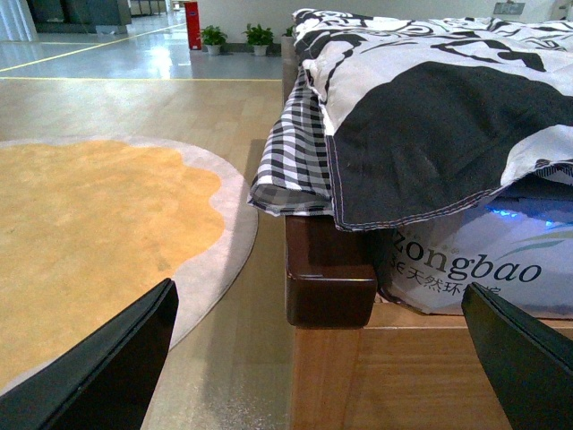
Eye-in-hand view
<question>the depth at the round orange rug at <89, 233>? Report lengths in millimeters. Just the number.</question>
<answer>906</answer>
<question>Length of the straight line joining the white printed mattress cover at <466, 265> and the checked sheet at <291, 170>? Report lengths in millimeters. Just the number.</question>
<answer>131</answer>
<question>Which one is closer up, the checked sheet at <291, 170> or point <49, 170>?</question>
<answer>checked sheet at <291, 170></answer>
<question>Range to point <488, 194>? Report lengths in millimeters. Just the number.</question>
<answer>142</answer>
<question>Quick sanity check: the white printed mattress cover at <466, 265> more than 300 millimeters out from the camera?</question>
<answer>No</answer>
